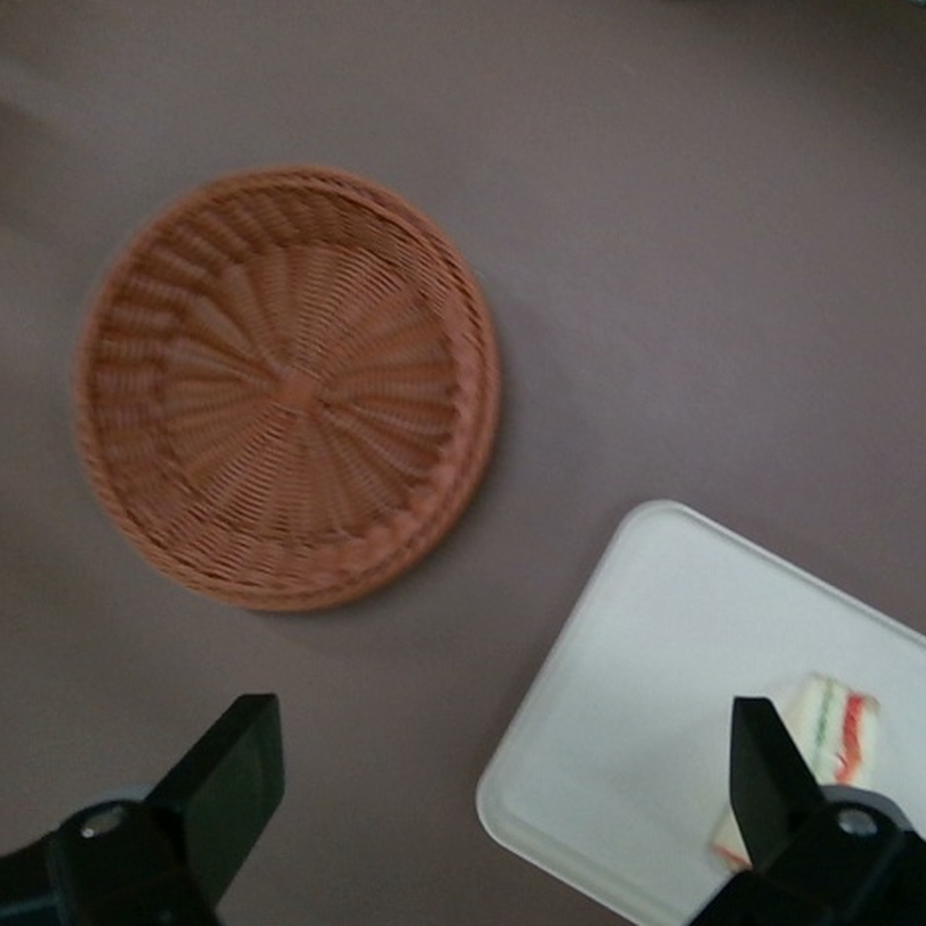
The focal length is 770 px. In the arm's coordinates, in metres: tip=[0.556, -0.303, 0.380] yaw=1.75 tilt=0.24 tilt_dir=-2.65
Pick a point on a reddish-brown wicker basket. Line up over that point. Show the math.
Reddish-brown wicker basket: pixel (289, 367)
Going straight down, the gripper lands at: (591, 570)
Error right in the image ≈ -0.212 m
Error up in the image ≈ 0.147 m
Image right, in the arm's axes = (cos(yaw), sin(yaw)) = (cos(1.75), sin(1.75)) = (-0.178, 0.984)
Image up, in the arm's axes = (-sin(yaw), cos(yaw)) = (-0.984, -0.178)
Move = error right · image right + error up · image up = -0.212 · (-0.178, 0.984) + 0.147 · (-0.984, -0.178) = (-0.107, -0.235) m
Target = tip + move = (0.556, -0.303) + (-0.107, -0.235) = (0.449, -0.538) m
Distance to move = √((-0.107)² + (-0.235)²) = 0.258 m
Already lined up (within 0.02 m)? 0.258 ≥ 0.02, so no
